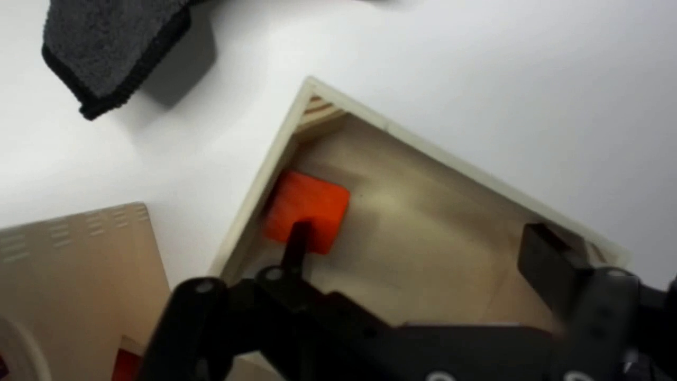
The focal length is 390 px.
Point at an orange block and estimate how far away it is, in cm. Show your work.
Pixel: (312, 203)
Opposite edges: (271, 201), (340, 225)
Size in pixels = √((340 − 271)² + (225 − 201)²) = 73 px
True size ≈ 3.2 cm
Depth = focal length × true size ÷ size in pixels = 390 × 3.2 ÷ 73 = 17.1 cm
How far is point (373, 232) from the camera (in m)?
0.20
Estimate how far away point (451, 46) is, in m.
0.19
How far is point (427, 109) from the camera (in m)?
0.19
